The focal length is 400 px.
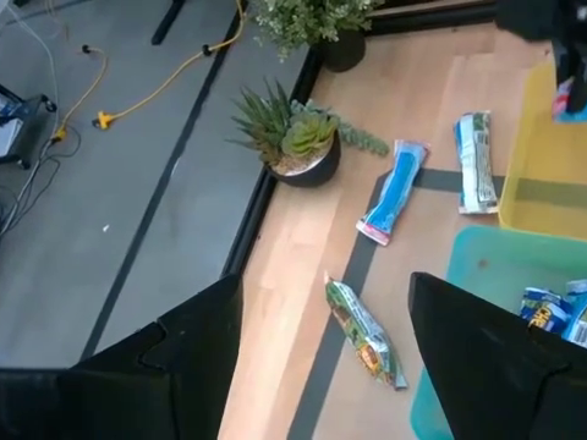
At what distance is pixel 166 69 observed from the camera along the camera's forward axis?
265.3 centimetres

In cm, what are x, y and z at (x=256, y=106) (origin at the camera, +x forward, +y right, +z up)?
(49.5, -4.7, 14.1)

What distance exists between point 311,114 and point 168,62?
2.55 m

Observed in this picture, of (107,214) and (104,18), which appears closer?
(107,214)

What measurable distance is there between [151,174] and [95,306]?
769mm

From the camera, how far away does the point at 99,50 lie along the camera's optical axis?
3.27 metres

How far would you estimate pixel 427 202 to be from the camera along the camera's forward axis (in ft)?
1.51

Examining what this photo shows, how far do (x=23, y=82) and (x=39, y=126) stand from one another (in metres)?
0.95

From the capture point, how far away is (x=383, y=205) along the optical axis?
45.3 centimetres

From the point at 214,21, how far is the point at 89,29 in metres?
1.63

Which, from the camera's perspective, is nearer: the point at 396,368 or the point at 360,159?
the point at 396,368

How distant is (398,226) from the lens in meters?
0.46

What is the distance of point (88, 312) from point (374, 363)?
1.96 m

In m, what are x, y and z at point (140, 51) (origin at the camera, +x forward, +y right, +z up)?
(2.944, -1.156, 1.267)

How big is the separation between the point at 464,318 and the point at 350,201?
1.410 ft

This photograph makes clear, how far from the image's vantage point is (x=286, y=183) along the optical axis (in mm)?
507

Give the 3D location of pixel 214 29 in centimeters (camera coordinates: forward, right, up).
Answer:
(261.6, -52.4, 126.3)

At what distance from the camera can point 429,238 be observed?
44.0 centimetres

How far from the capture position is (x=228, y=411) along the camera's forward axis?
17.73 inches

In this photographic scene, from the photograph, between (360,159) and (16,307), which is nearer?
(360,159)

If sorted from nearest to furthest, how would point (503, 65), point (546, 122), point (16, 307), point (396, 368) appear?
1. point (396, 368)
2. point (546, 122)
3. point (503, 65)
4. point (16, 307)

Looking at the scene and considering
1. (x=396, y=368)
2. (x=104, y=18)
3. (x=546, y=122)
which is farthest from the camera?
(x=104, y=18)

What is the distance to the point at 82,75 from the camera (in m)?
3.19
